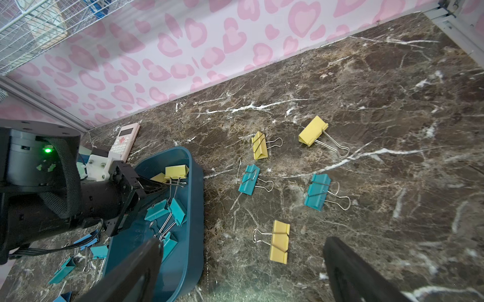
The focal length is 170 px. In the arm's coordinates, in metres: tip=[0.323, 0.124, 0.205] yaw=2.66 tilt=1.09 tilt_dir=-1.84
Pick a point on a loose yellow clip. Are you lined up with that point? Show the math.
Loose yellow clip: pixel (280, 241)
Where the gripper would land if lowered straight down: (291, 264)
Error right in the picture ≈ -0.010 m
Error up in the picture ≈ 0.025 m
Picture right, in the arm's axes = (cos(yaw), sin(yaw)) = (cos(2.66), sin(2.66)) = (-0.886, 0.463)
Picture up, in the arm's axes = (-sin(yaw), cos(yaw)) = (-0.463, -0.886)
Move = error right × picture right + error up × picture up = -0.010 × (-0.886, 0.463) + 0.025 × (-0.463, -0.886) = (-0.003, -0.027) m
Target = tip + move = (0.323, 0.124) + (-0.003, -0.027) = (0.320, 0.097) m
Length of the move = √((-0.003)² + (-0.027)²) = 0.027 m
Lined up (within 0.02 m)? 0.027 ≥ 0.02, so no
